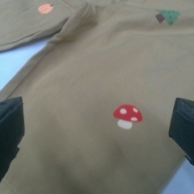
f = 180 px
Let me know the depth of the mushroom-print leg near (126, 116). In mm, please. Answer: 153 mm
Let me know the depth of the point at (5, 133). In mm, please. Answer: 66 mm
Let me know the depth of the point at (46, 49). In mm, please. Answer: 199 mm
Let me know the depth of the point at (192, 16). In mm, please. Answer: 220 mm
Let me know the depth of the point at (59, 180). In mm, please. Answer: 121 mm
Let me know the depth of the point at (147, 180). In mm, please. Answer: 124 mm
